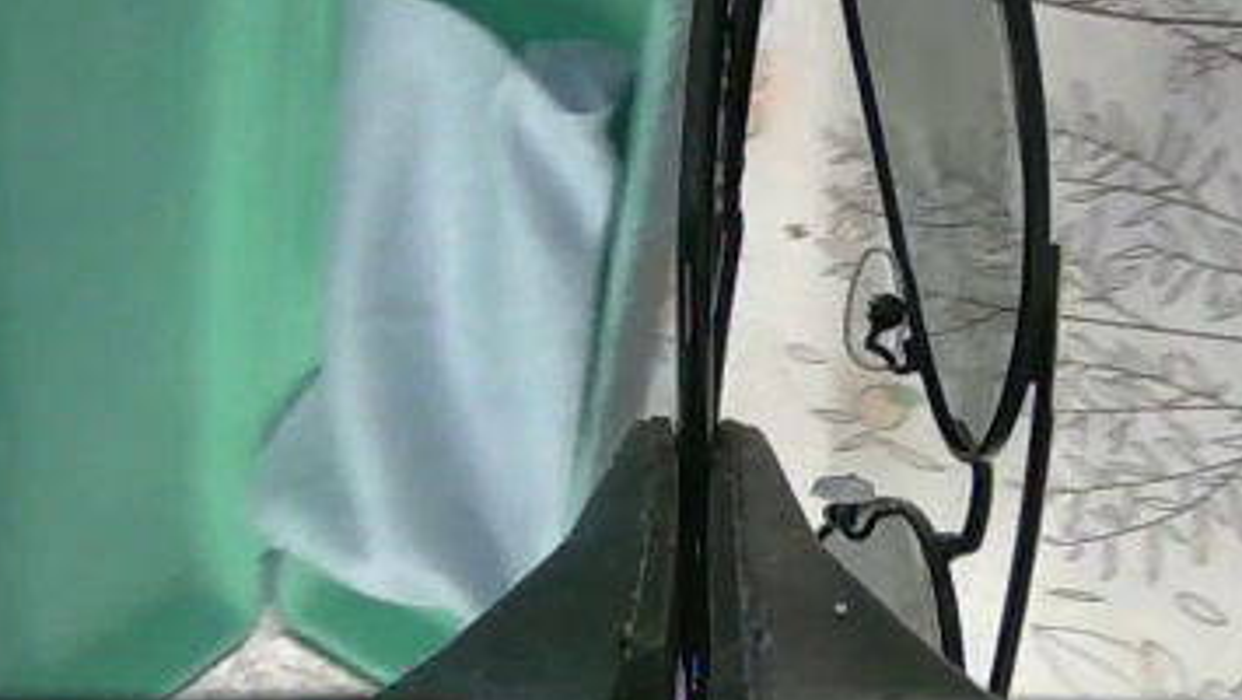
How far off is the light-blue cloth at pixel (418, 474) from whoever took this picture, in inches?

9.2 in

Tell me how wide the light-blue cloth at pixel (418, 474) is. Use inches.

1.8 in

